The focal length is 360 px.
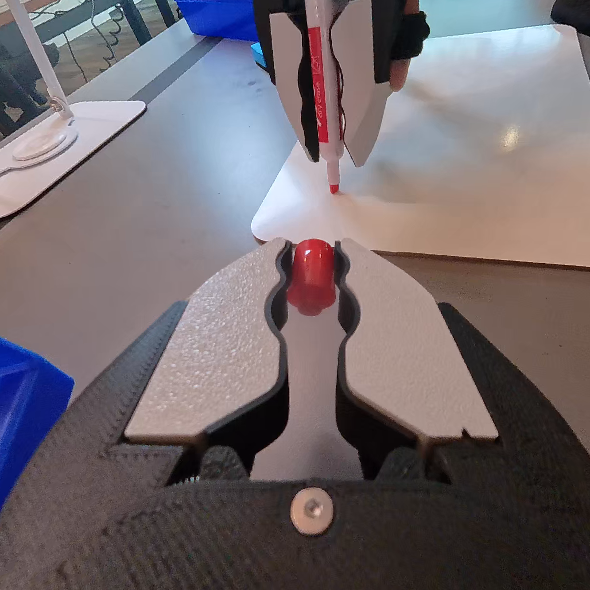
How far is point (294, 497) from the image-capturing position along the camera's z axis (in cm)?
5.4

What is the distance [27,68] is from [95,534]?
79.65 inches

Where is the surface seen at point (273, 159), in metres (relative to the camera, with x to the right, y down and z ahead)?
(-0.018, -0.121, 0.307)

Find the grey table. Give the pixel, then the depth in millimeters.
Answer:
[165,164], 348 millimeters

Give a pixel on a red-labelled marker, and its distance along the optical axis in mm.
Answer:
[324, 81], 207 mm

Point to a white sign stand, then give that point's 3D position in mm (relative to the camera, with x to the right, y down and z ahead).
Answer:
[27,155], at (-300, -161, 408)

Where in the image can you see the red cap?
(312, 274)

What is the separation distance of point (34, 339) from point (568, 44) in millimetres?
501

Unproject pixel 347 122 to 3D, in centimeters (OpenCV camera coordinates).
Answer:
(3.3, -10.9, 21.3)

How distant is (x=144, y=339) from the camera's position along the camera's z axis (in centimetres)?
8.6

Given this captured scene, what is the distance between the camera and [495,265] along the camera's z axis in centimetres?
19.1

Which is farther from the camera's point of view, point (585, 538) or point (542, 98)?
point (542, 98)

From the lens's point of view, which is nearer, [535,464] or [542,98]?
[535,464]

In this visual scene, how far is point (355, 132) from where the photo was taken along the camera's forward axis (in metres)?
0.213

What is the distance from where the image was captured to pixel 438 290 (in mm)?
191

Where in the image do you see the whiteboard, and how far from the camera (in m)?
(487,164), 0.235 m

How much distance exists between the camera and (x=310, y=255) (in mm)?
132

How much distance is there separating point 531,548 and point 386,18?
0.215 m

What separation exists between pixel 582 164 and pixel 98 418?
0.286 m

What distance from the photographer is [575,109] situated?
24.5 centimetres

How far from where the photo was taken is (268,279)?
0.103 meters
